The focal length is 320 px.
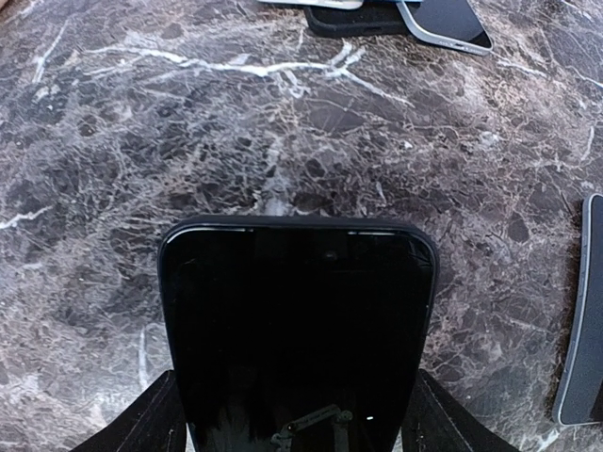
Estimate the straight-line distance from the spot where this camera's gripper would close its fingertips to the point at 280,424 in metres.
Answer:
0.01

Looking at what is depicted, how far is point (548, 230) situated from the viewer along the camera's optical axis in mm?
149

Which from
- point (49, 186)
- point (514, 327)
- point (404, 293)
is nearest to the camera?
point (404, 293)

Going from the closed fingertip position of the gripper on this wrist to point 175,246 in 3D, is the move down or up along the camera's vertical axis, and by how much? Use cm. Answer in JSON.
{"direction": "up", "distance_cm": 4.7}

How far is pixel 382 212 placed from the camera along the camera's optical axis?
0.15 m

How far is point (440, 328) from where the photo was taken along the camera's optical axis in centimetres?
14.1

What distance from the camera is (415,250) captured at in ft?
0.27

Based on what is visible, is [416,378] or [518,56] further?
[518,56]

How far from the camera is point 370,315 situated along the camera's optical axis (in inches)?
3.30

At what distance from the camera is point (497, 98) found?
167 mm

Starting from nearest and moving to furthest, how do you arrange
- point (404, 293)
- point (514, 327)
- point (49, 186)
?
point (404, 293), point (514, 327), point (49, 186)

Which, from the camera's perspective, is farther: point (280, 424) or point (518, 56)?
point (518, 56)

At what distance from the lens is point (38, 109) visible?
173mm

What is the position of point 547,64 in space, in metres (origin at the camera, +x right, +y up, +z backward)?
(0.199, 0.127, -0.175)

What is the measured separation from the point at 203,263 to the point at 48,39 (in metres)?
0.28

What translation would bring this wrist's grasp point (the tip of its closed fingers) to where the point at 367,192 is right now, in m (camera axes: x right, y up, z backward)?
(0.037, 0.069, -0.062)

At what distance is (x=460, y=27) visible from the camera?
6.38 inches

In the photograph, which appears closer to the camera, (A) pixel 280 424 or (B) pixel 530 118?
(A) pixel 280 424

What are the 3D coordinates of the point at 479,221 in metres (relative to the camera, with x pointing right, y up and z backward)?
(0.098, 0.003, -0.151)

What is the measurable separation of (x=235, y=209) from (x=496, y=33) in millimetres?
229

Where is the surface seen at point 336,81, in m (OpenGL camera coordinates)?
(0.025, 0.082, -0.169)

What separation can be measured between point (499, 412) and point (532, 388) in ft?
0.08

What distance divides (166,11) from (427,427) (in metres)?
0.27

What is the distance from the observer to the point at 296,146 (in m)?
0.16

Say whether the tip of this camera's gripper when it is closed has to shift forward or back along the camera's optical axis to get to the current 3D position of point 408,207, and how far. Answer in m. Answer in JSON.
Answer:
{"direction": "forward", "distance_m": 0.060}

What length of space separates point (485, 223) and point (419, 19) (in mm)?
126

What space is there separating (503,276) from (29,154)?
301 mm
